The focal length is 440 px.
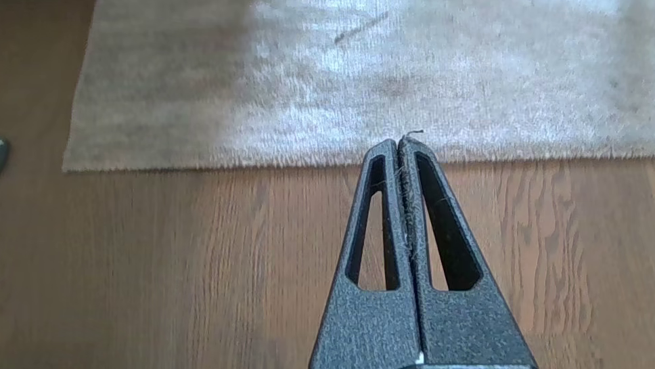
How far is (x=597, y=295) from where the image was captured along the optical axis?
62.6cm

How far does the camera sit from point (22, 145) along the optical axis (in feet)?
2.631

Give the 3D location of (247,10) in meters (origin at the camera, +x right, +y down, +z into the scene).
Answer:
(-0.150, -0.327, 0.825)

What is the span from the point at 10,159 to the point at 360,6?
0.674 metres

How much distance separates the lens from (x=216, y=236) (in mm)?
722

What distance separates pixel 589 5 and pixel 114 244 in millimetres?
934

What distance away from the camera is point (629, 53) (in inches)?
28.55

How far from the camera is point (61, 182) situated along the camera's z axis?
2.550ft

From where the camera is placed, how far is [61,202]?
2.519 ft

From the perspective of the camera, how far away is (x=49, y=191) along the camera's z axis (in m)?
0.775

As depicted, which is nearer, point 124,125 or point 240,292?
point 240,292

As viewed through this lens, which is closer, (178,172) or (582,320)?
(582,320)

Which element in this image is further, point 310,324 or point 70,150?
point 70,150

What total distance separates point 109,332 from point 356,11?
26.75 inches

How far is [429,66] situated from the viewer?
2.479 feet

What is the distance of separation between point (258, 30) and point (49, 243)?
0.502 meters

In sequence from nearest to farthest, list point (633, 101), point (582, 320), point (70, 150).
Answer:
1. point (582, 320)
2. point (633, 101)
3. point (70, 150)

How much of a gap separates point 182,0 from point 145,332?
1.957 feet

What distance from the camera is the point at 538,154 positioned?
0.692m

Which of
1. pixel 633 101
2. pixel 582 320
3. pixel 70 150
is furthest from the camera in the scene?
pixel 70 150

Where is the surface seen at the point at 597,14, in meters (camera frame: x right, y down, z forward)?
(0.497, -0.312, 0.751)

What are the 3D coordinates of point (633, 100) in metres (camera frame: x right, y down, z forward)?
(0.524, -0.144, 0.701)

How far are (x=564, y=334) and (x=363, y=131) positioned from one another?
0.437 meters
